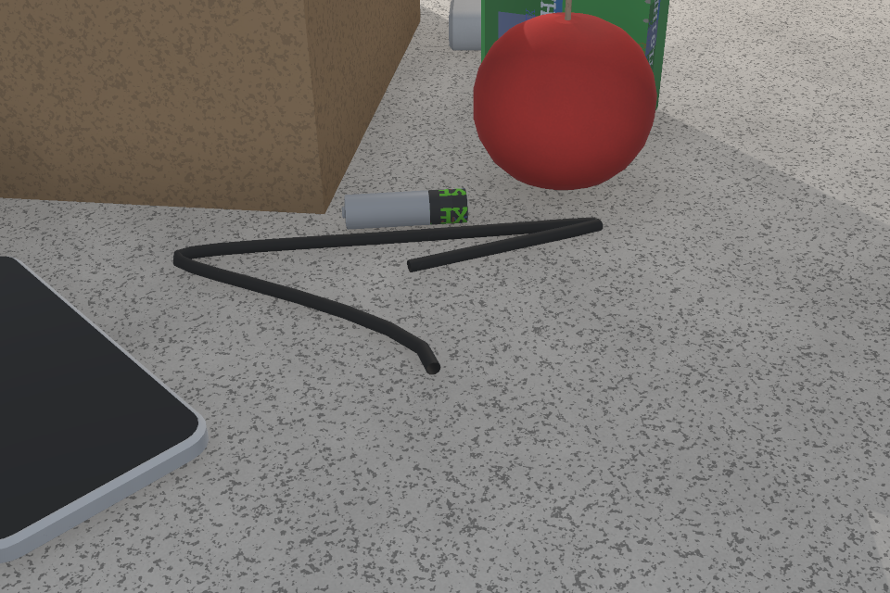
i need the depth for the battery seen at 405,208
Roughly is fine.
39 centimeters.
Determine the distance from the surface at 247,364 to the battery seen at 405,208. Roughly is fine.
10 centimeters.
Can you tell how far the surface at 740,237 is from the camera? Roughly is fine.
39 centimeters.
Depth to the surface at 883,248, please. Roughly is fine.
38 centimeters.
